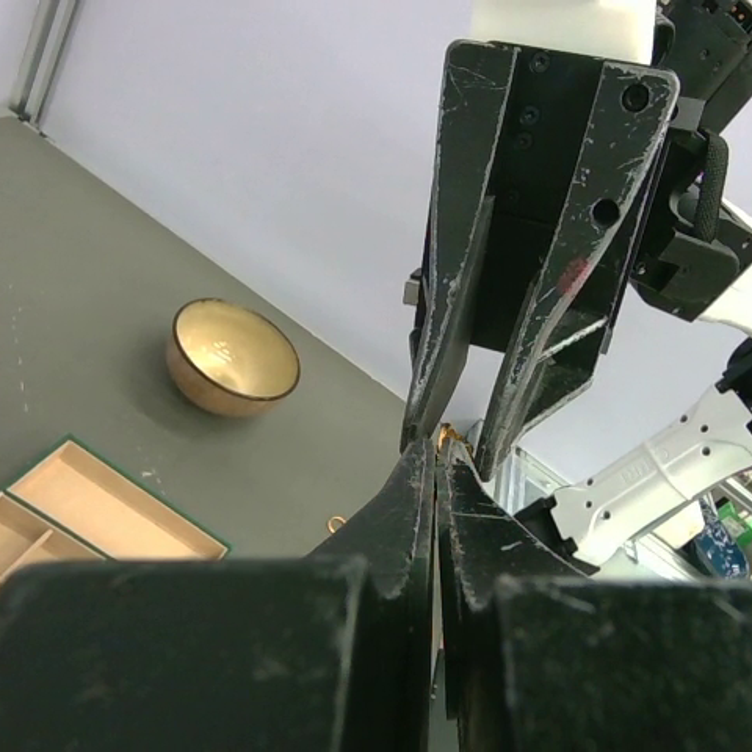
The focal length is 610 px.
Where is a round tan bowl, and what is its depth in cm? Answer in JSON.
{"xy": [231, 361], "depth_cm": 63.9}
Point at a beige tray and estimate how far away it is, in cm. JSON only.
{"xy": [71, 486], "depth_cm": 46.1}
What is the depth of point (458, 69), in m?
0.184
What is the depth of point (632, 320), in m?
0.809
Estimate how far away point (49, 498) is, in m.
0.445
